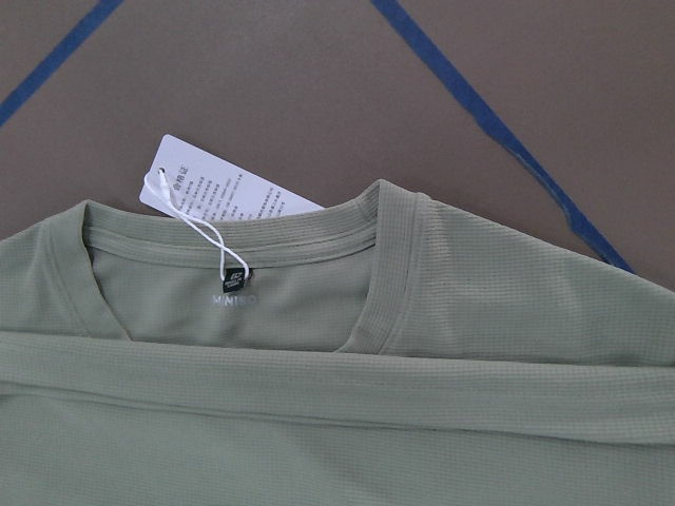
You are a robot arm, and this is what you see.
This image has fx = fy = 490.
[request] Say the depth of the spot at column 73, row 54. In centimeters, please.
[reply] Measured from the camera, the spot at column 73, row 54 is 27.5 centimeters away.
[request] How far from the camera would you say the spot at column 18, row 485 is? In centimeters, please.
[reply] In this image, the depth of the spot at column 18, row 485 is roughly 28.7 centimeters.
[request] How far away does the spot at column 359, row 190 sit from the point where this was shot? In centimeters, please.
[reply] The distance between the lens and the spot at column 359, row 190 is 25.7 centimeters.
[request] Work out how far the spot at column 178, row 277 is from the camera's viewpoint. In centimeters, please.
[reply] The spot at column 178, row 277 appears at a camera distance of 27.0 centimeters.
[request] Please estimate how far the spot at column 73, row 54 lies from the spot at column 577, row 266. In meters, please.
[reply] From the spot at column 73, row 54 to the spot at column 577, row 266 it is 0.295 meters.
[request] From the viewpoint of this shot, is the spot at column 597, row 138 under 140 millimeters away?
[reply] No.
